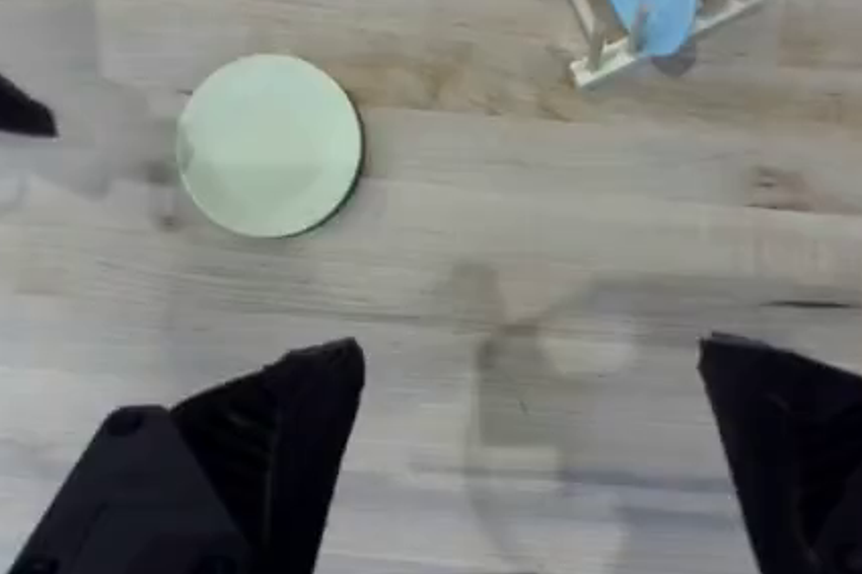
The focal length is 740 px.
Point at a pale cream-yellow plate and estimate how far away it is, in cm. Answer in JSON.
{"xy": [270, 136], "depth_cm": 46.8}
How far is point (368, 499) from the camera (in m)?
0.460
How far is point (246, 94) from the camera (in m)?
0.468
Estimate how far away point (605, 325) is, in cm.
46.2
